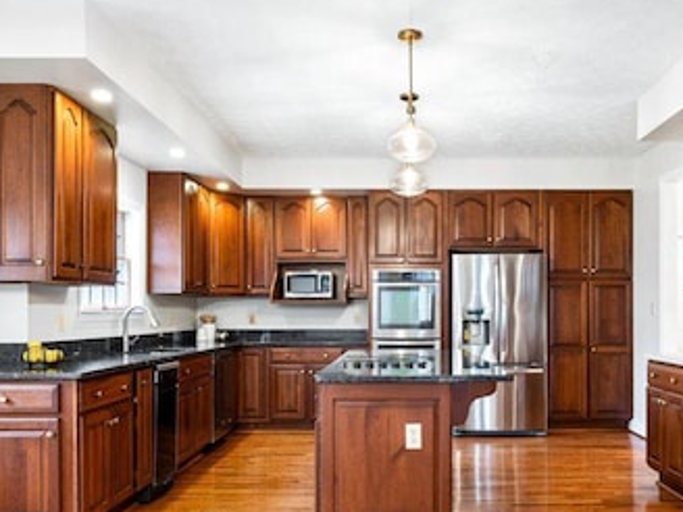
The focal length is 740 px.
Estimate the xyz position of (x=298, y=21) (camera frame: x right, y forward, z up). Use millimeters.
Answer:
(-196, 3756, 1137)

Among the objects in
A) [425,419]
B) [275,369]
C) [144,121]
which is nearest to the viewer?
[425,419]

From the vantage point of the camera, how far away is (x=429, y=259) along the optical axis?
6926mm

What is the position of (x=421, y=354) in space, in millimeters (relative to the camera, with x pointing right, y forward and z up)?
(498, 4489, -612)

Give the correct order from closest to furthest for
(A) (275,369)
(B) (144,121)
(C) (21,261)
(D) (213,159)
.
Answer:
1. (C) (21,261)
2. (B) (144,121)
3. (D) (213,159)
4. (A) (275,369)

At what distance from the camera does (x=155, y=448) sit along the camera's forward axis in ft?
14.9

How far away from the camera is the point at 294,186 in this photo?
23.1 ft

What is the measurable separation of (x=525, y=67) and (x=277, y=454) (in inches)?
137

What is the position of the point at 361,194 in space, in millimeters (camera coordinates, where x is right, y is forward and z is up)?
(206, 7161, 577)

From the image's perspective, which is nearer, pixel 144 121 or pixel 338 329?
pixel 144 121

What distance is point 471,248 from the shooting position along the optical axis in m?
6.89

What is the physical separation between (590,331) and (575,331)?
14 centimetres

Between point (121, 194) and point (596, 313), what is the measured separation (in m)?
4.24

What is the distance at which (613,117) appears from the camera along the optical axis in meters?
5.38

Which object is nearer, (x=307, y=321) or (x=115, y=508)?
(x=115, y=508)

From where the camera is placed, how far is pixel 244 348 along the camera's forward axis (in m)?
7.05

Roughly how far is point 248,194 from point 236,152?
25.2 inches

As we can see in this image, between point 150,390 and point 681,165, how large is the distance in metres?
4.39

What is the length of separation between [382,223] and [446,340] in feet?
4.14

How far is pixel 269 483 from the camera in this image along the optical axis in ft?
16.0

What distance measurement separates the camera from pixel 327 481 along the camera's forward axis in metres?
3.28

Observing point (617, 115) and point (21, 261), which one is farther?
point (617, 115)

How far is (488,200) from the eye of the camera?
22.7ft
